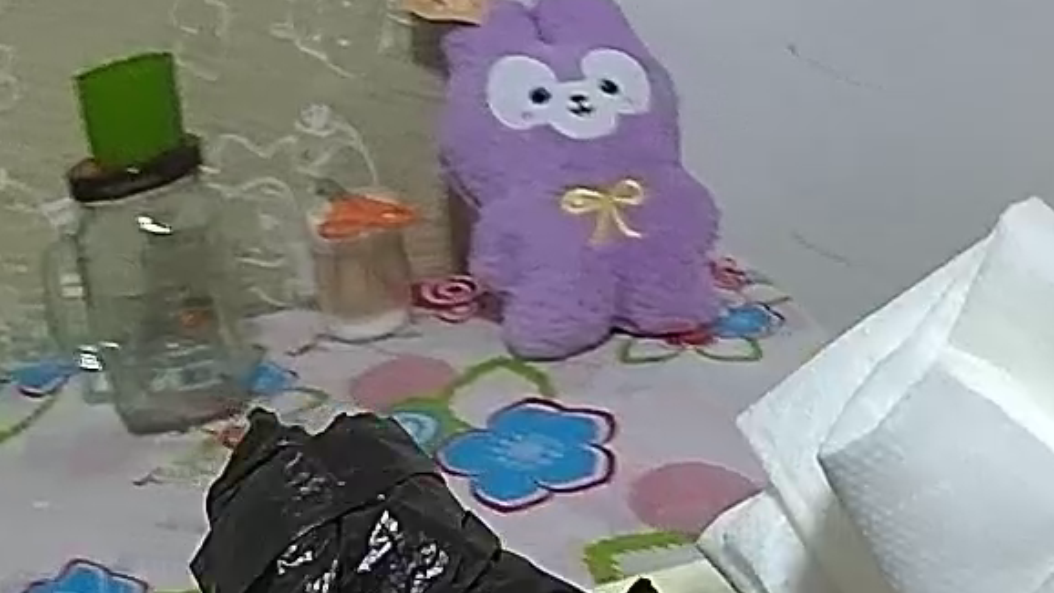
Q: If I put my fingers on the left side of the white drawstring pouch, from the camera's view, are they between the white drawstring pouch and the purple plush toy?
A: yes
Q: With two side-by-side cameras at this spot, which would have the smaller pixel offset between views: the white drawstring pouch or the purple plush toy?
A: the purple plush toy
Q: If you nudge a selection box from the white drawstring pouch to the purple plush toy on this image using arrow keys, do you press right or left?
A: left
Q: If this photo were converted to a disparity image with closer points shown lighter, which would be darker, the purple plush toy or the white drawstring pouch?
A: the purple plush toy
